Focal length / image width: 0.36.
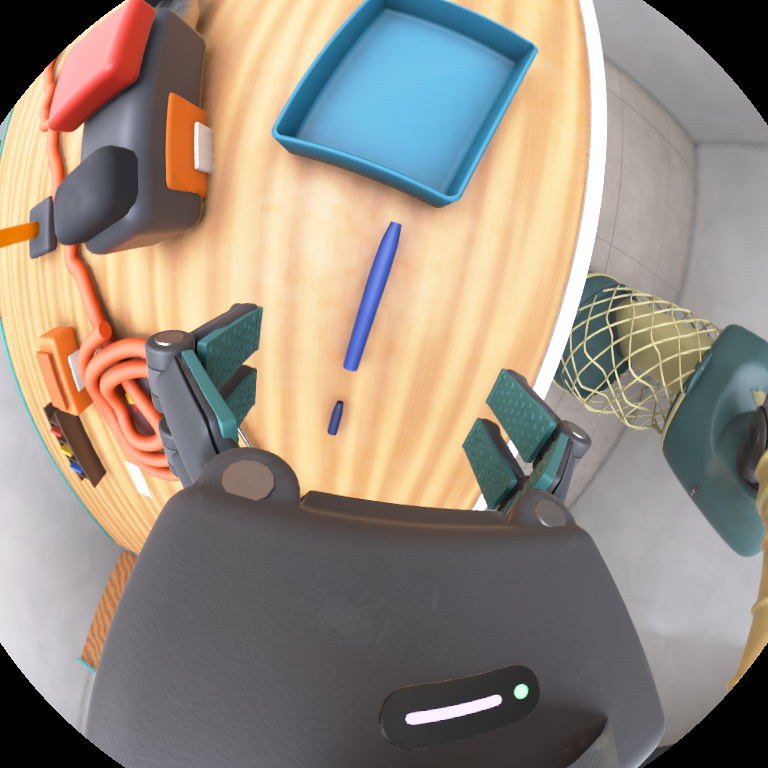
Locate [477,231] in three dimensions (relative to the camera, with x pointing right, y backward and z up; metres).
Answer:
(0.090, -0.231, 0.147)

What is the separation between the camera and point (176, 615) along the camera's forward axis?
0.015 metres

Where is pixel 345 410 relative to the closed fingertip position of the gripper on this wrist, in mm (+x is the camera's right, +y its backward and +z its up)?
(-41, -194, -30)

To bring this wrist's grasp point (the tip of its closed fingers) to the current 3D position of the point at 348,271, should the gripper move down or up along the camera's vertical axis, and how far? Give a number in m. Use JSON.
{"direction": "up", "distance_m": 0.107}

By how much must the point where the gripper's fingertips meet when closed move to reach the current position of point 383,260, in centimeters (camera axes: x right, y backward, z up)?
(0.4, -9.9, 10.9)

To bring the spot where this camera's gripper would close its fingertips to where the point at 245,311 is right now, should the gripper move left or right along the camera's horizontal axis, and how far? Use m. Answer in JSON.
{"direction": "left", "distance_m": 0.049}

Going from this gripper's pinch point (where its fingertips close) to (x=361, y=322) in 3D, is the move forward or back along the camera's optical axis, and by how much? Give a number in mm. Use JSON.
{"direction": "forward", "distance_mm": 127}

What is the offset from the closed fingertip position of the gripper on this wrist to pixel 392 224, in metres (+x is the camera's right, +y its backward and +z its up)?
(0.011, -0.086, 0.139)

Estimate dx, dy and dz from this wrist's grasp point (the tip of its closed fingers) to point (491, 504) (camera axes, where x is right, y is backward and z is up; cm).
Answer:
(5.1, 2.0, -5.3)

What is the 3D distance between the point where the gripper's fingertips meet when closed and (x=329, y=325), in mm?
163

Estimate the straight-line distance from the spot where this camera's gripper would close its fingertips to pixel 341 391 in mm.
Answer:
186

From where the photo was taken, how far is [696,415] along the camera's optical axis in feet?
1.202

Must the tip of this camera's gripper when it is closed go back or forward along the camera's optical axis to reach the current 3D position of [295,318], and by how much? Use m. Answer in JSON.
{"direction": "forward", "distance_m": 0.138}

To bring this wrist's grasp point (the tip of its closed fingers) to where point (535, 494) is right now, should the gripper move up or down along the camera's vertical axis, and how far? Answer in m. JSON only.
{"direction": "down", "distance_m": 0.023}

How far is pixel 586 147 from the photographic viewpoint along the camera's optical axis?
17.1 centimetres

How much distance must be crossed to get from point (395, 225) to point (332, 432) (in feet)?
0.763

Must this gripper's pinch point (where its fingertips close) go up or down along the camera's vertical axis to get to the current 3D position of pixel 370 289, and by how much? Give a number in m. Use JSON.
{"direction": "up", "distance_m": 0.086}

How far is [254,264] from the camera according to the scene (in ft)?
0.776
